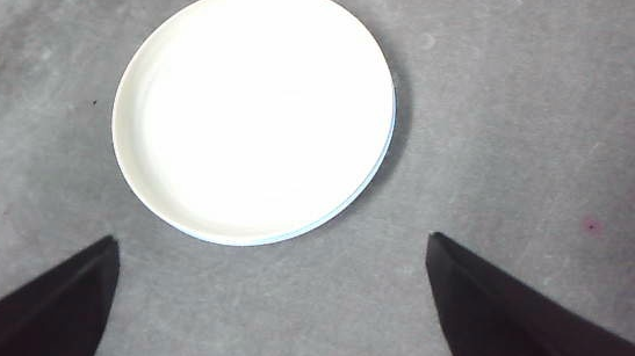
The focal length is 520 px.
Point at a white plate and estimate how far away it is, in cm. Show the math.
Pixel: (254, 118)
Opposite edges: (113, 115), (394, 115)
Apparent span = 394 - 113 = 281 px
Actual span ~ 21.0 cm
Distance = focal length * actual span / apparent span = 520 * 21.0 / 281 = 38.9 cm
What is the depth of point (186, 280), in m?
0.36
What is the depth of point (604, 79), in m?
0.36
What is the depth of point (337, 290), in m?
0.33
